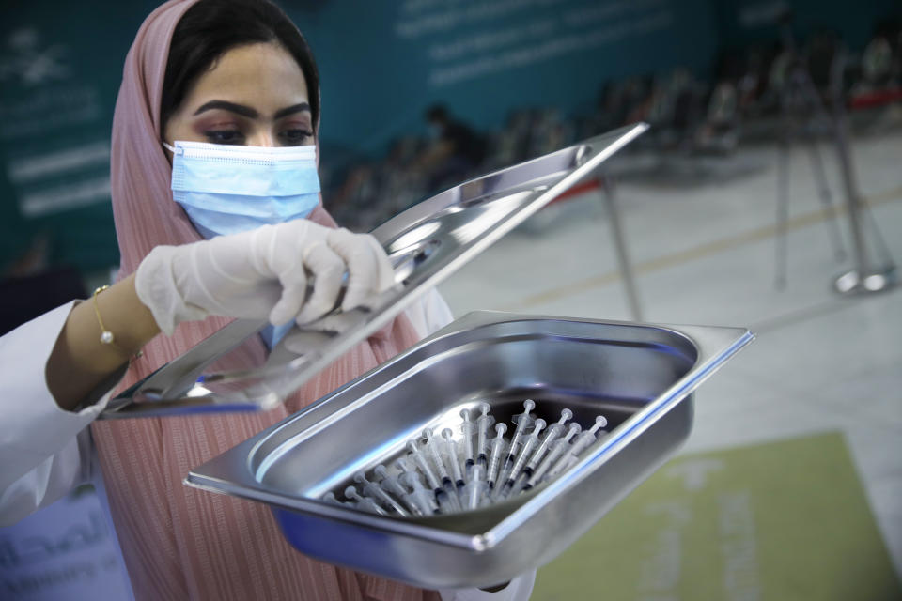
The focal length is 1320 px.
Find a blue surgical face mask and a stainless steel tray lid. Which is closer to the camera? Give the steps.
Blue surgical face mask: pixel (242, 184), depth ≈ 111.3 cm
Stainless steel tray lid: pixel (416, 273), depth ≈ 84.0 cm
Compare the depths: 84.0 < 111.3
Answer: stainless steel tray lid
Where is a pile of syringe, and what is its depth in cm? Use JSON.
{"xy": [470, 465], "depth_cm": 93.9}
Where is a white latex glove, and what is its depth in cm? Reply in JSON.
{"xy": [262, 275], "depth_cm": 84.2}
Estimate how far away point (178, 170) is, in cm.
111.3
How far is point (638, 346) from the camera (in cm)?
97.2
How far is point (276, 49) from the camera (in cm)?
112.0
